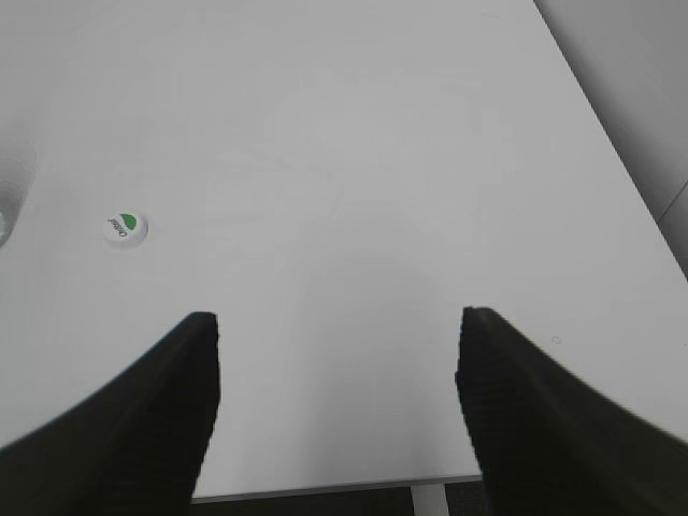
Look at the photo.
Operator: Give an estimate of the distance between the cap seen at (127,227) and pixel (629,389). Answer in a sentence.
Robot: I'd say 37.1 cm.
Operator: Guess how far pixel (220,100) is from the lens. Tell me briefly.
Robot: Estimated at 49.8 cm.
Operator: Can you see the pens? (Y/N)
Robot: N
